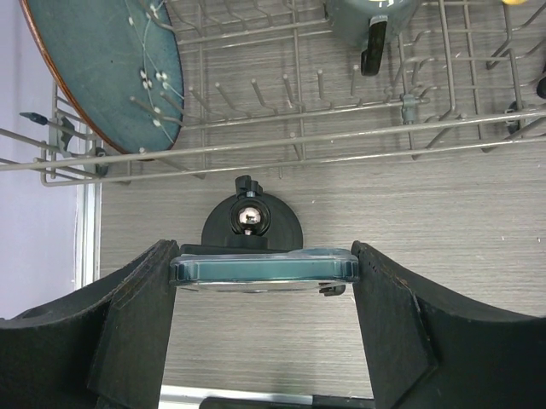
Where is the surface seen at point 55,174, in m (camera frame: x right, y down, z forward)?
(-0.222, -0.033, 0.338)

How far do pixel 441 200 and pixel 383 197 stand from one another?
61mm

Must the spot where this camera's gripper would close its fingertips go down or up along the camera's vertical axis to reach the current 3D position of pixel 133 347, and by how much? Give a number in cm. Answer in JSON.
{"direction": "down", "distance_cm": 2.1}

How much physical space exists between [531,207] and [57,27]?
44.7cm

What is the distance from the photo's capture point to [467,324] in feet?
0.196

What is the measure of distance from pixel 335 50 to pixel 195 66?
0.549ft

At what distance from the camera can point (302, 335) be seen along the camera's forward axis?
37.5cm

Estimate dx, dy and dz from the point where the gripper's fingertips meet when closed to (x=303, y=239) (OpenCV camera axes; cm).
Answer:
(3.7, 2.0, 23.1)

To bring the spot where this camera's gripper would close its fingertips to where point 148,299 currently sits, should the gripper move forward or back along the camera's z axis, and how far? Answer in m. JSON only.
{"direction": "back", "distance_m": 0.047}

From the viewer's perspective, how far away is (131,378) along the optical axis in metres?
0.090

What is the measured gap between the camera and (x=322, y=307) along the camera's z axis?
374 mm

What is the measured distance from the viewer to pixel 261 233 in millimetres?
205

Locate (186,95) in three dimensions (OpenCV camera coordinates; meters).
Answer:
(-0.106, -0.134, 0.404)

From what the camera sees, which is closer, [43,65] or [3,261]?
[3,261]

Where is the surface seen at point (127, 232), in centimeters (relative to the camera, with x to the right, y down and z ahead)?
(-18.2, 3.2, 41.5)

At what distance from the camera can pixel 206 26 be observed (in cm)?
40.4

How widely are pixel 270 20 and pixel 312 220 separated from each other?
24.1cm

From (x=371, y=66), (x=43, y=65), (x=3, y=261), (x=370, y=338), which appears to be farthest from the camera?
(x=43, y=65)

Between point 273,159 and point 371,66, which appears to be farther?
point 273,159

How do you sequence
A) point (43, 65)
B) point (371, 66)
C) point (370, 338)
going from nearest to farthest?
point (370, 338)
point (371, 66)
point (43, 65)

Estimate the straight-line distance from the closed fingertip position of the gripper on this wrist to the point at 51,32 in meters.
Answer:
0.191

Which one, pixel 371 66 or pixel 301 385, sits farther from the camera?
pixel 301 385

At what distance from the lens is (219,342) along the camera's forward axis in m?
0.389

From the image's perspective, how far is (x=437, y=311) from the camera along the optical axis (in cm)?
7.1

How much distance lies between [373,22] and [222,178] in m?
0.225

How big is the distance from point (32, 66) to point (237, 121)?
0.778 ft

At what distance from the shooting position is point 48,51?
7.67 inches
